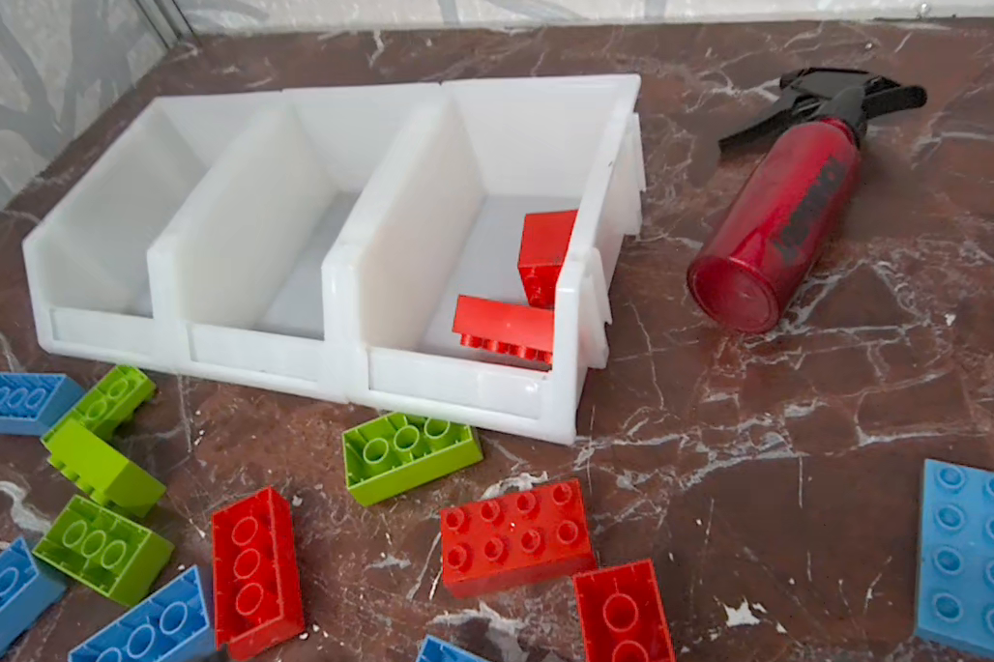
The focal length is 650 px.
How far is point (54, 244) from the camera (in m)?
0.419
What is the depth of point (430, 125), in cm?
36.8
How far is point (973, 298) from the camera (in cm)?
30.9
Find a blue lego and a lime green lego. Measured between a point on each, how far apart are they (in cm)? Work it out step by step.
Blue lego: pixel (969, 594), depth ≈ 23.2 cm
Lime green lego: pixel (401, 449), depth ≈ 31.7 cm
Difference across the image ≈ 21.8 cm
Depth difference = 31.7 − 23.2 = 8.5 cm
Straight-line distance = √(difference across the image² + depth difference²) = √(21.8² + 8.5²) = 23.4 cm
